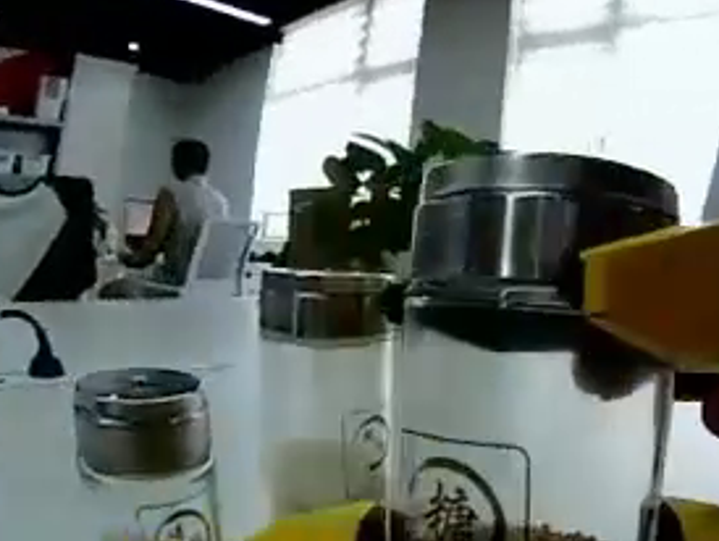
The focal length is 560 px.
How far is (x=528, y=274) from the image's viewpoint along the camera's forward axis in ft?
0.271

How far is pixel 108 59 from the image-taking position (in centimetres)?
467.4

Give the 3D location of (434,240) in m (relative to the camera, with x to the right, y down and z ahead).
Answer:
(0.013, -0.005, 0.094)

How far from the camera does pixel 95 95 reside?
459.4 centimetres

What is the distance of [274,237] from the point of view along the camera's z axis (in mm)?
4191

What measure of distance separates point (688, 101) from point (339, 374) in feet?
8.009

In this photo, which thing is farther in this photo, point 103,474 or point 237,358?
point 237,358

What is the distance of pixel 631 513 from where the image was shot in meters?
0.082

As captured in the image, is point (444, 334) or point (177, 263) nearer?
point (444, 334)

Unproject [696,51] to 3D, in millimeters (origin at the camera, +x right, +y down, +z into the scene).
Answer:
(1438, -1004, 1988)

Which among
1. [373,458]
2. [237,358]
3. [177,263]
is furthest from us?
[177,263]

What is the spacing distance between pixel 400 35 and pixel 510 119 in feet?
3.674

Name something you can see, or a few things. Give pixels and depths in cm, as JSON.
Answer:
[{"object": "seasoning bottle", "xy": [520, 479], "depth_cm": 8.2}, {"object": "green plant", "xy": [376, 193], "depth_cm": 99.3}]

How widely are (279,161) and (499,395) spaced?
4240 millimetres

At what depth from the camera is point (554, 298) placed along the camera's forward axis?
82 mm

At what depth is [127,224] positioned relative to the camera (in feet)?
10.393

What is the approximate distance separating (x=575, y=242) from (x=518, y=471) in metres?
0.038

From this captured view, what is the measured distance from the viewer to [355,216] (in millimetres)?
1024
